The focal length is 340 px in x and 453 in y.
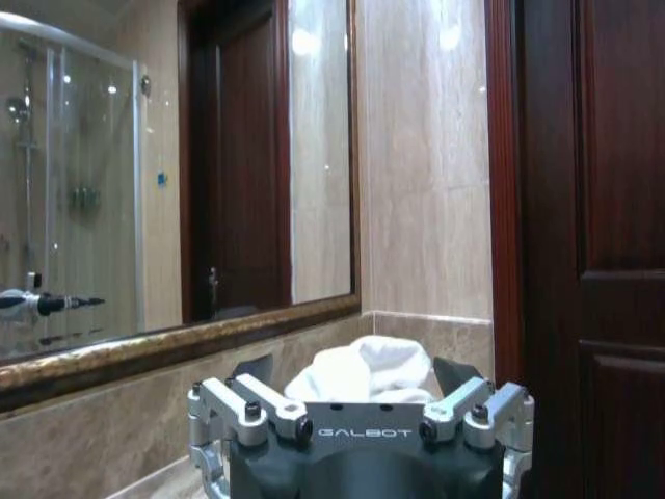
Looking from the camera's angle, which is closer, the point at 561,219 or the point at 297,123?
the point at 561,219

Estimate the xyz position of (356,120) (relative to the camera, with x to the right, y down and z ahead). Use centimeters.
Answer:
(6.0, -31.3, 106.2)

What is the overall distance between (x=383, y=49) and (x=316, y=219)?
50.2 centimetres

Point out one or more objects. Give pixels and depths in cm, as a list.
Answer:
- towel (363, 372): 67.3 cm

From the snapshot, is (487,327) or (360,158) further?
(360,158)

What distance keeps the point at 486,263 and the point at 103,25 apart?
8.544ft

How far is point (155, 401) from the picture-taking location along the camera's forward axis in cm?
54.9

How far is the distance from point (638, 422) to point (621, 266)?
0.943 feet

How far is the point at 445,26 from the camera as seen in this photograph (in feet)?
3.333

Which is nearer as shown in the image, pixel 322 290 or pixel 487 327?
pixel 487 327

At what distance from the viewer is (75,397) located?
46.5cm

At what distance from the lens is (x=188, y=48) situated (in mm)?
1732

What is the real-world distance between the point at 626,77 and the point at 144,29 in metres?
2.308

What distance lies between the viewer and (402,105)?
1090 millimetres

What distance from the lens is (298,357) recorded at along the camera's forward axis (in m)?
0.826

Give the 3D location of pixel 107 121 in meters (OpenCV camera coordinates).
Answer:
(-1.385, -0.595, 2.017)

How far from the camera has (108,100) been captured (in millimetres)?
2015

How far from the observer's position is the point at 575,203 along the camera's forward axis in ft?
2.941
